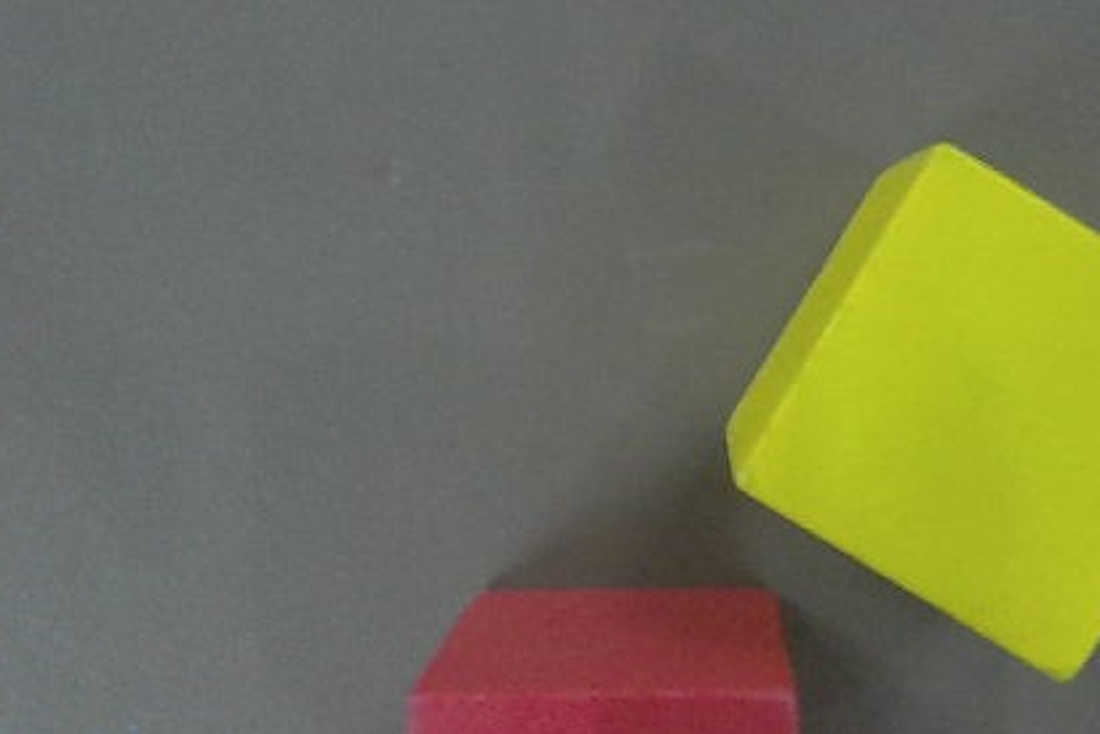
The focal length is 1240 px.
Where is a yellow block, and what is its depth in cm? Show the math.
Position in the image: (994, 407)
Edge pixels: (888, 576), (1098, 235)
Size in pixels = √((1098 - 888)² + (576 - 235)²) = 400 px
Actual size ≈ 4.9 cm
Distance from the camera = focal length × actual size / size in pixels = 1240 × 4.9 / 400 = 15.2 cm
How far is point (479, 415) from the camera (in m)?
0.20
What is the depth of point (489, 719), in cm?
15.5
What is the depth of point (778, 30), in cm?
20.1
